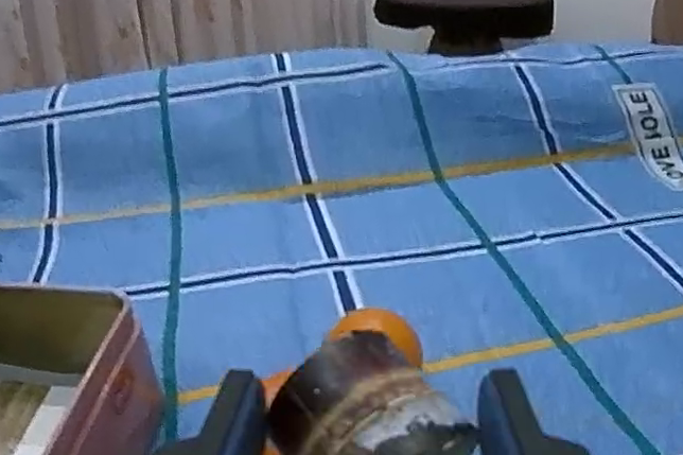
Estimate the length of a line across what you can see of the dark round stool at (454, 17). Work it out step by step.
Real size ≈ 57.4 cm
Edges: (375, 17), (553, 17)
Size in the image = 553 − 375 = 178 px
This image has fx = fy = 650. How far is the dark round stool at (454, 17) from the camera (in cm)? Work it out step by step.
Distance from the camera = focal length × real size / size in the image = 650 × 57.4 / 178 = 209.6 cm
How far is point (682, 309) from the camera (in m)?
0.263
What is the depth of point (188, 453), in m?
0.091
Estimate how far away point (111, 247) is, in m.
0.328
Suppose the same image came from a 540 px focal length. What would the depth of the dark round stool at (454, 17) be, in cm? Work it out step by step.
Distance from the camera = focal length × real size / size in the image = 540 × 57.4 / 178 = 174.1 cm
